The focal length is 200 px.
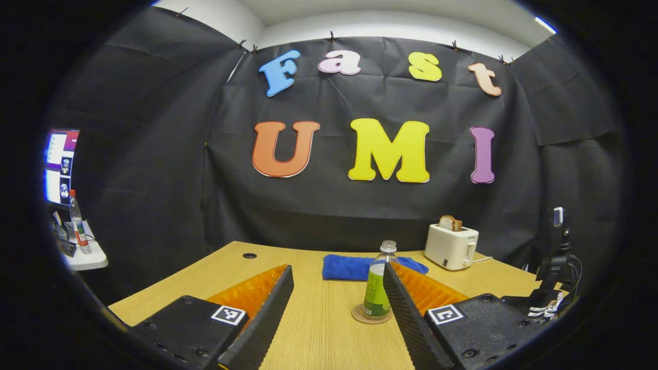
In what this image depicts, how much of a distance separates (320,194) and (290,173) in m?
0.151

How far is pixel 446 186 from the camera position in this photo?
0.682 meters

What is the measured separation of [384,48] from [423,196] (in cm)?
89.8

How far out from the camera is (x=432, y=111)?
709mm

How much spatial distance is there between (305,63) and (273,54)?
0.257 metres

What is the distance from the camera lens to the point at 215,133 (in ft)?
2.534

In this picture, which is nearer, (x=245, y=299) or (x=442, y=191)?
(x=245, y=299)

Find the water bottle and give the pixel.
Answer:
[378,285]

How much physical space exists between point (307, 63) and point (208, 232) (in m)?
1.065

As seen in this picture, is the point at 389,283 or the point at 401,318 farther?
the point at 389,283

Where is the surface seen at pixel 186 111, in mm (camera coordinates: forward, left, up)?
(629, 651, 376)

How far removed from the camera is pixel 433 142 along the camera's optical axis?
69.8cm

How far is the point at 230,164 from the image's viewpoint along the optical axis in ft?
2.512

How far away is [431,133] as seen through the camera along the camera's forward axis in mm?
702

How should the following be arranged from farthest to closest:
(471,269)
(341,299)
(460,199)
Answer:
1. (460,199)
2. (471,269)
3. (341,299)

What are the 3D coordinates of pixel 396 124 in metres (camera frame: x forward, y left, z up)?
(0.713, -0.275, 0.281)

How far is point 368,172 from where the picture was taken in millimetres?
713

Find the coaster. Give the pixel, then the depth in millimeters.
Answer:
(359, 315), 306 millimeters

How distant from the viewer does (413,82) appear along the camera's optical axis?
2.376 ft
